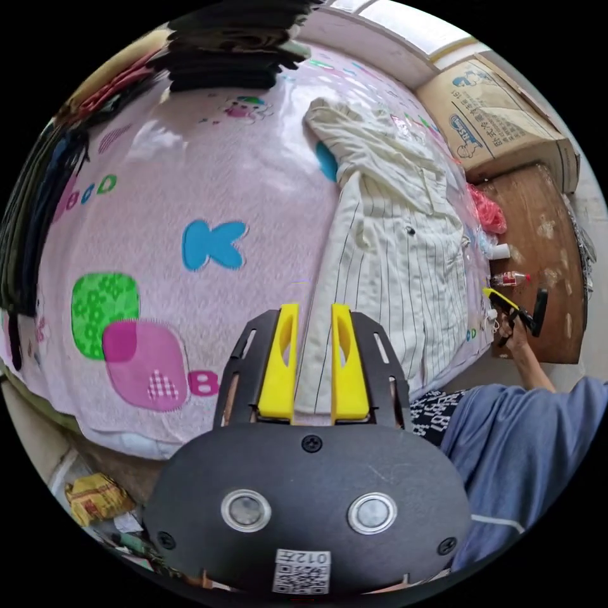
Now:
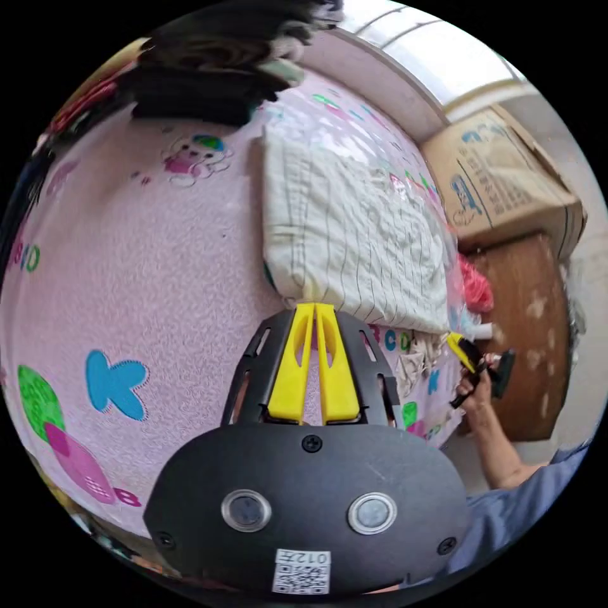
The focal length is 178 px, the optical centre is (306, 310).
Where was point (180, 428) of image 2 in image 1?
[274, 270]
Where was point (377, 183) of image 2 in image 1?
[381, 120]
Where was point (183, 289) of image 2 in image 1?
[269, 175]
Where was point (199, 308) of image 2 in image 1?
[283, 185]
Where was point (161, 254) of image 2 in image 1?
[248, 158]
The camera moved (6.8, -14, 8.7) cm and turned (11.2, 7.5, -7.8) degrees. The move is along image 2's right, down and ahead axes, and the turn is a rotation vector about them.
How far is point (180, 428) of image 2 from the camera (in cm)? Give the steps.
Match in image 1: (274, 270)
Lens distortion: too large to triangulate
Estimated depth ≈ 13.5 cm
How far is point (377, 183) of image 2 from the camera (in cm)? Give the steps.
Match in image 1: (381, 120)
Lens distortion: too large to triangulate
Estimated depth ≈ 34.8 cm
